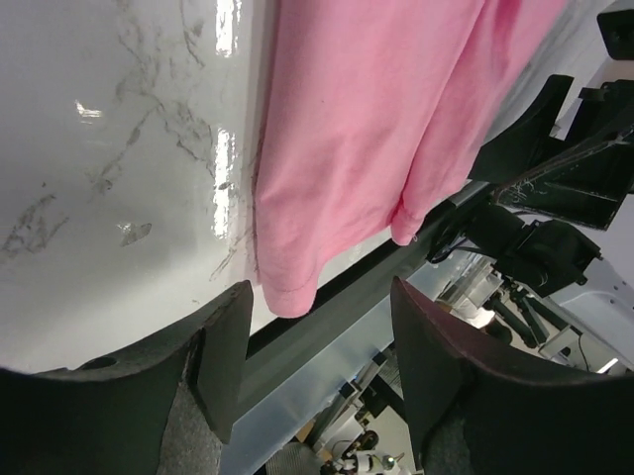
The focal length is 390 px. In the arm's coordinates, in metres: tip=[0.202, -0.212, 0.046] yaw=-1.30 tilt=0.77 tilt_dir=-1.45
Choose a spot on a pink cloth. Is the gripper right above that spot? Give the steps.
Pink cloth: at (388, 88)
Spot straight below the gripper: (254, 227)
Gap right in the picture ≈ 0.076 m
Gap up in the picture ≈ 0.033 m
Picture right, in the arm's axes = (cos(yaw), sin(yaw)) = (cos(-1.30), sin(-1.30)) = (0.267, -0.964)
Picture up, in the arm's axes = (-sin(yaw), cos(yaw)) = (0.964, 0.267)
Move = gap right · picture right + gap up · picture up = 0.076 · (0.267, -0.964) + 0.033 · (0.964, 0.267) = (0.052, -0.064) m
Goal = tip + move = (0.202, -0.212) + (0.052, -0.064) = (0.254, -0.276) m
Length of the move = √(0.052² + (-0.064)²) = 0.082 m
Lined up (within 0.02 m)? 0.082 ≥ 0.02, so no
